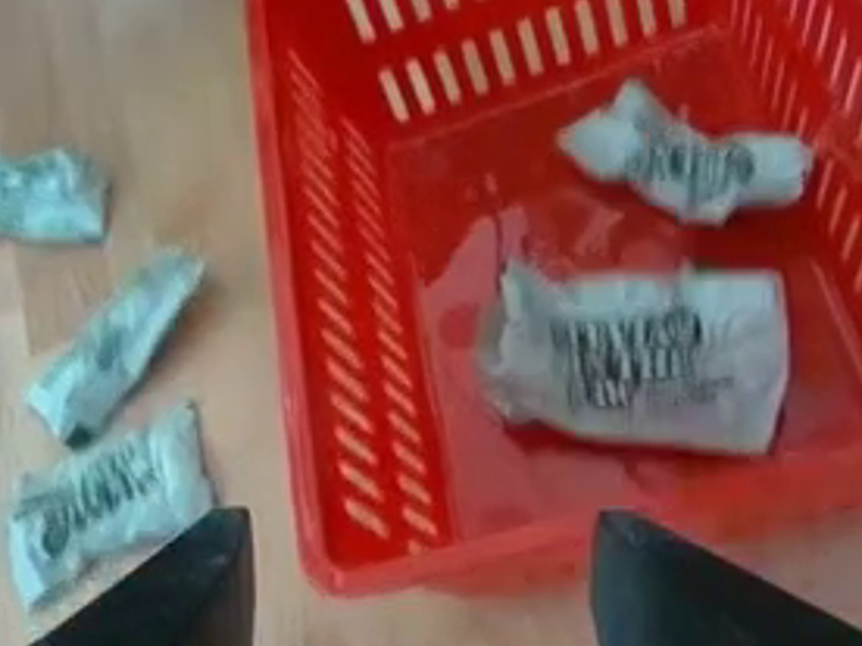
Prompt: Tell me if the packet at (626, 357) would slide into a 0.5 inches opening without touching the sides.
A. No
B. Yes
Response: A. No

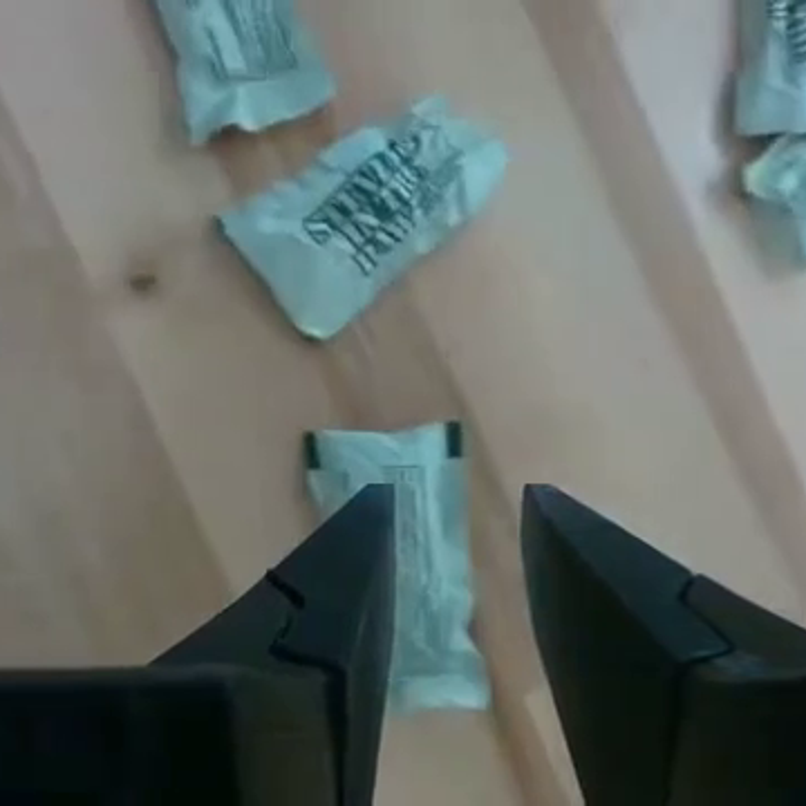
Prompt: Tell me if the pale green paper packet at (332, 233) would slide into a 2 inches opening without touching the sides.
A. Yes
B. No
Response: A. Yes

